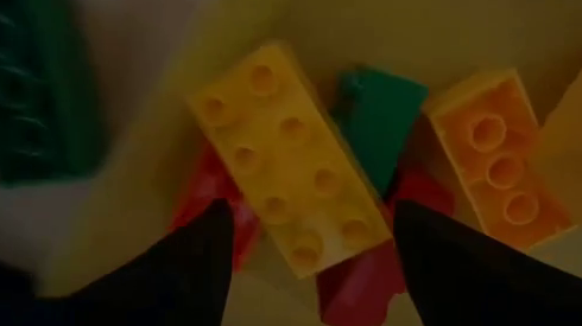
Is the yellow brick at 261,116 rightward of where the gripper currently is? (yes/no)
no
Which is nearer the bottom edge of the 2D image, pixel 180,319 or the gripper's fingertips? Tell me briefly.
Pixel 180,319 is closer to the bottom edge than the gripper's fingertips.
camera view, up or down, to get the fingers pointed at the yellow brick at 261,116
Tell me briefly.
It has to go up to point at the yellow brick at 261,116.
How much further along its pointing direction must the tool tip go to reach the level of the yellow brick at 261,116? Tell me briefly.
Around 0.7cm to go.
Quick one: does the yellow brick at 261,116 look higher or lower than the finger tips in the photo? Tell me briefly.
In the photo, the yellow brick at 261,116 appears higher than the finger tips.
